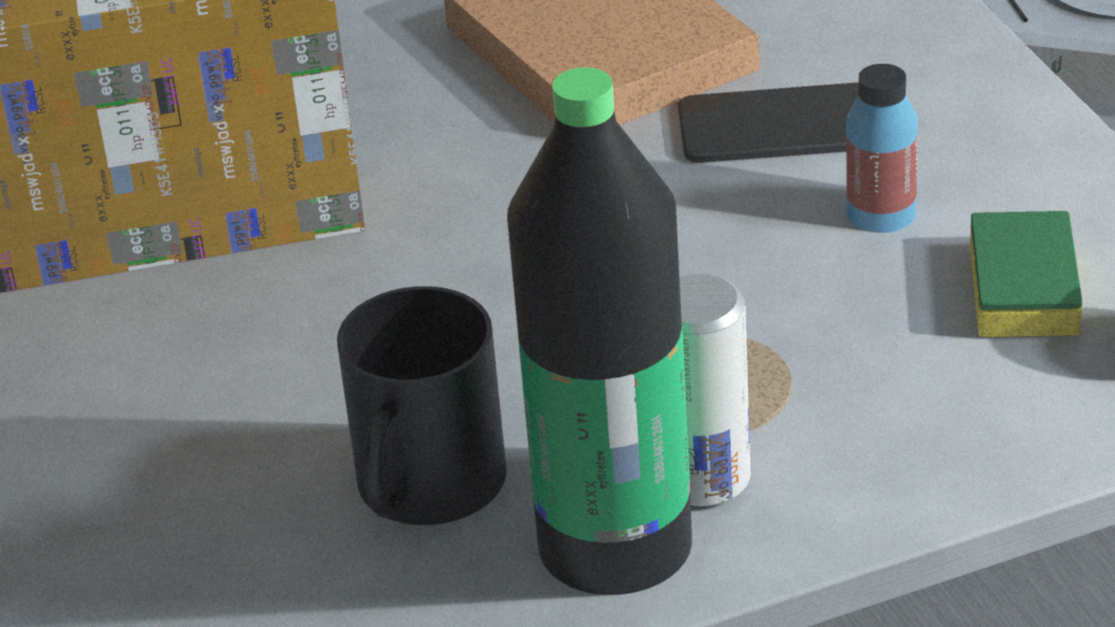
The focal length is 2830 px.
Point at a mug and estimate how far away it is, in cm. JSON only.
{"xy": [423, 423], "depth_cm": 158.5}
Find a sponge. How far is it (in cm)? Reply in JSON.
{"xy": [1025, 274], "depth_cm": 173.5}
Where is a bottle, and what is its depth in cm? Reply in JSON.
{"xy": [601, 350], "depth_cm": 146.8}
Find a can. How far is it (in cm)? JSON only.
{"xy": [715, 387], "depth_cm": 157.1}
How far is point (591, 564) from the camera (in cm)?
156.4
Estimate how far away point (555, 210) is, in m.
1.433
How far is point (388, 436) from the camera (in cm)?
159.5
